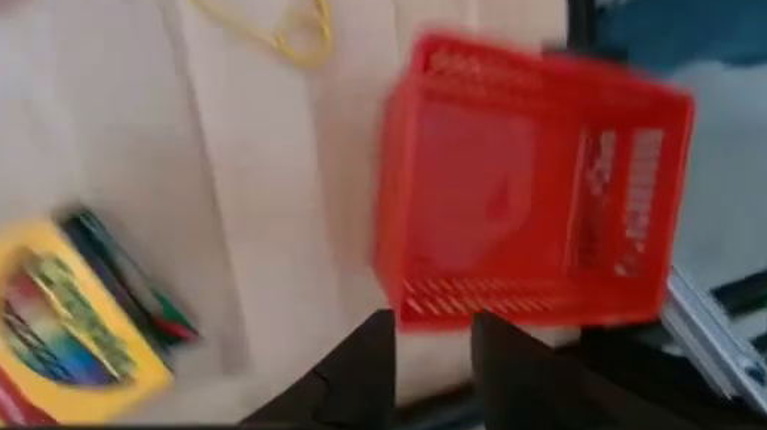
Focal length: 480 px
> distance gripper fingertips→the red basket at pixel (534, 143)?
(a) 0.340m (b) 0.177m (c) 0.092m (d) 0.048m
(b) 0.177m
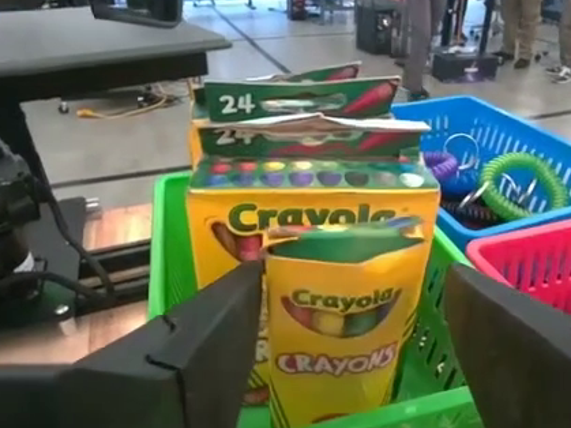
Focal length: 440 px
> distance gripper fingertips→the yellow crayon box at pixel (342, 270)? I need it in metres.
0.010m.
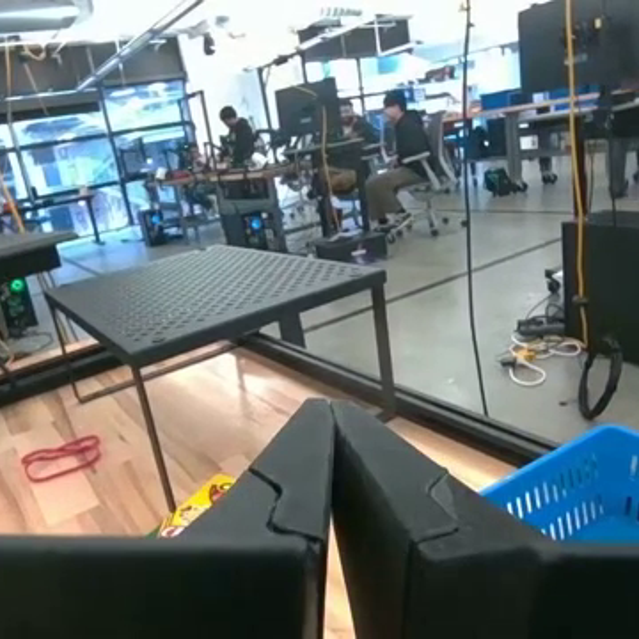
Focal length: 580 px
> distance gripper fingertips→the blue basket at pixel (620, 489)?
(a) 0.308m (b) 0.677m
(a) 0.308m
